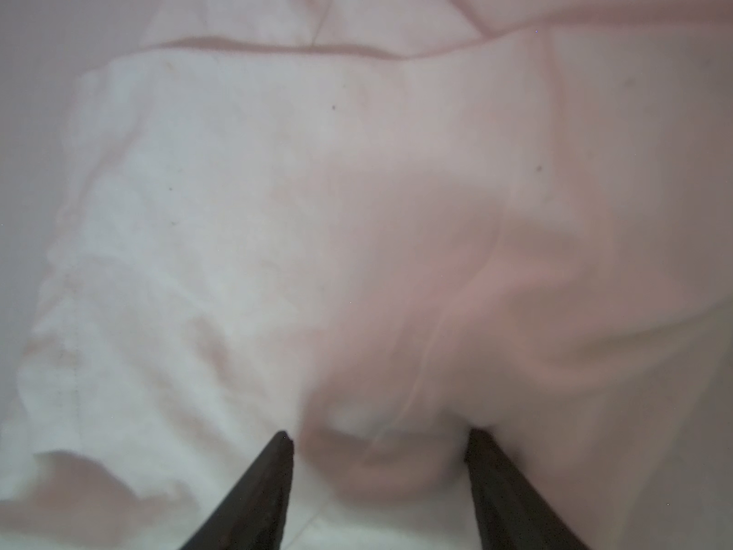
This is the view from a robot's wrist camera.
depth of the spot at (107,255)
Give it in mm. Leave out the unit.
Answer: 138
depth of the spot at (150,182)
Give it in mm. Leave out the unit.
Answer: 134
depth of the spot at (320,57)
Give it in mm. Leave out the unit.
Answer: 114
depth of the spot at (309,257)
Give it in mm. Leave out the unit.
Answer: 113
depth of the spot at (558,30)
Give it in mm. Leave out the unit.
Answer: 95
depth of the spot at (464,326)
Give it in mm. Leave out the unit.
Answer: 101
